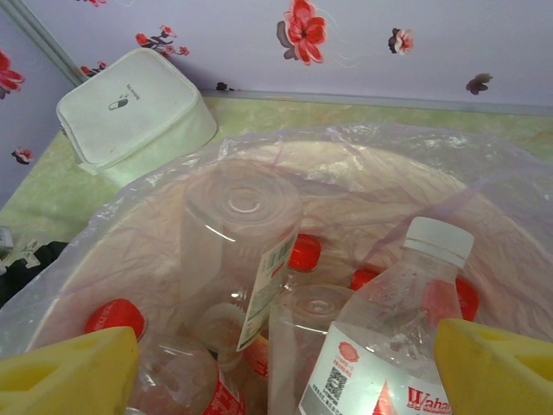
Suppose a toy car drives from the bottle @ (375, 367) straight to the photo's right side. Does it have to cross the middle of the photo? no
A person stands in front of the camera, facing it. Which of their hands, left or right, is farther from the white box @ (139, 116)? left
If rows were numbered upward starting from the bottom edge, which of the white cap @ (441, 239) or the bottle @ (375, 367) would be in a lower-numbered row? the bottle
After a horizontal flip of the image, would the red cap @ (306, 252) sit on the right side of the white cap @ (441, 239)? yes
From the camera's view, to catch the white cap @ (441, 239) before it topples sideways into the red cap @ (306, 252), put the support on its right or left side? left
